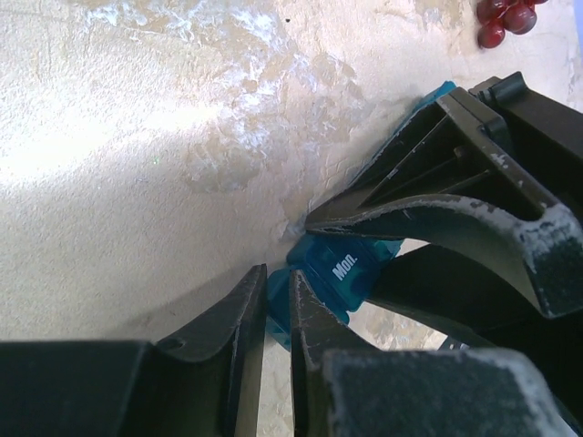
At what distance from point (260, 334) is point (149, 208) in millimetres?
66

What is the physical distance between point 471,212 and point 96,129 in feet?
0.42

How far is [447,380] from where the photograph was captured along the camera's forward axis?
3.2 cm

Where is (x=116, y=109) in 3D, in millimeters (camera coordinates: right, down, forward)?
(-69, -42, 133)

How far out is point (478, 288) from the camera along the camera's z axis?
0.14 m

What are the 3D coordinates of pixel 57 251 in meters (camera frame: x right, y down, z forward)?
(-0.083, 0.010, 0.121)

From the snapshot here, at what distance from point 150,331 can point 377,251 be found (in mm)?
110

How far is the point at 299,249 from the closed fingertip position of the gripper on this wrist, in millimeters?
24

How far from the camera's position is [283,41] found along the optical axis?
18.1 centimetres

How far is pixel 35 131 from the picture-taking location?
11.8 cm

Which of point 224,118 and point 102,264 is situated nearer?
point 102,264

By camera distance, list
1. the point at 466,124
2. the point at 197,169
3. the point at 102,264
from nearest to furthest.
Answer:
the point at 466,124 → the point at 102,264 → the point at 197,169

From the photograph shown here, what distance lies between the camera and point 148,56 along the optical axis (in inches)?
5.53

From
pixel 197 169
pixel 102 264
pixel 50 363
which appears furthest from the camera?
pixel 197 169

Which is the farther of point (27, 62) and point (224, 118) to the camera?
point (224, 118)

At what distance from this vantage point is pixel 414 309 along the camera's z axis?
0.494 ft

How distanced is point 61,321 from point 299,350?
0.10 m

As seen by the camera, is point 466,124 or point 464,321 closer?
point 466,124

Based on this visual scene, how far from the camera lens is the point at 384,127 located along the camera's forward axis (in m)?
0.23

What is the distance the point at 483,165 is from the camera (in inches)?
3.83

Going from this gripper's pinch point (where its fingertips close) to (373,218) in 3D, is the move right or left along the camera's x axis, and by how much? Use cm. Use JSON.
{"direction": "right", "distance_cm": 3.5}

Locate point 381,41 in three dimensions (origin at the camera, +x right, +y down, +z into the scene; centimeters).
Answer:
(5.4, -11.7, 22.8)

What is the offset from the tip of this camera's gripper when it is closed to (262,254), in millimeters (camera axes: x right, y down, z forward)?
(-8, -8, 23)

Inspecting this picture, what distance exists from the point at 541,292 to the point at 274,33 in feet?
0.54

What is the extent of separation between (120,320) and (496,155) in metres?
0.14

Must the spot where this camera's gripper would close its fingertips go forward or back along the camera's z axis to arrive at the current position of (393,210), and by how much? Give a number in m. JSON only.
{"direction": "back", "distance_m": 0.034}

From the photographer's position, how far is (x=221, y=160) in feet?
0.52
